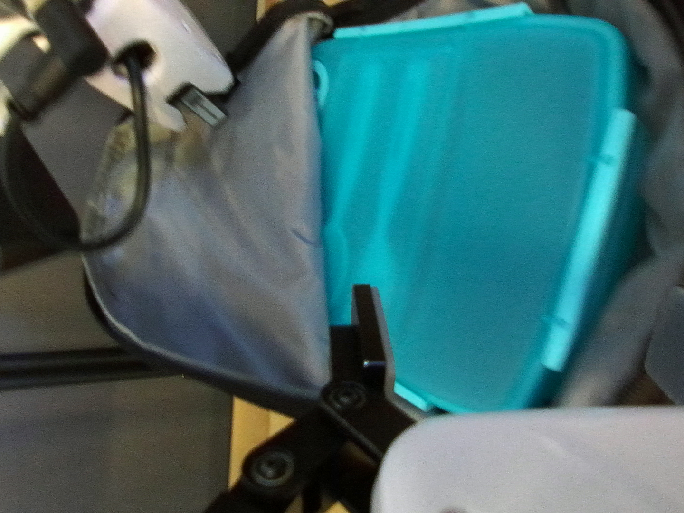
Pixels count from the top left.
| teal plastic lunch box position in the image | column 466, row 208 |
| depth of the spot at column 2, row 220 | 20.3 centimeters |
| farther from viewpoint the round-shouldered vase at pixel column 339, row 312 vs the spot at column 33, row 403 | round-shouldered vase not visible |
